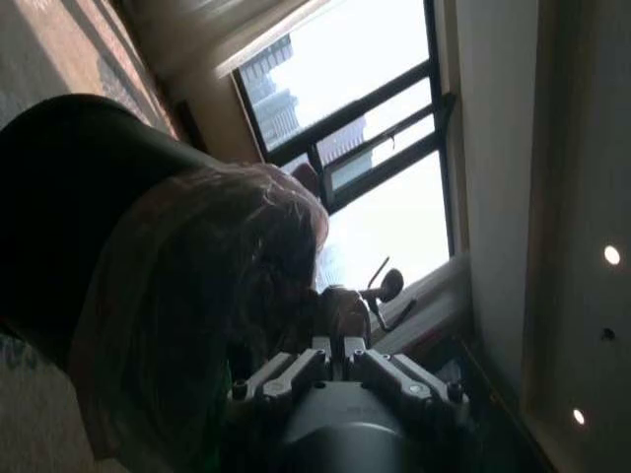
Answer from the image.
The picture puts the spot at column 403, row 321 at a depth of 13.3 ft.
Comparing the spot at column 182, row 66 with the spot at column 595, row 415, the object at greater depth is the spot at column 595, row 415.
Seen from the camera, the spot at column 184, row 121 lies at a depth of 8.2 ft.
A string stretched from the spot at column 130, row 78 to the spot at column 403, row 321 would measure 11.4 ft.
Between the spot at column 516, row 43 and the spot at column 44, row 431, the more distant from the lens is the spot at column 516, row 43.
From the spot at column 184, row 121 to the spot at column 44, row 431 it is 7.1 ft.
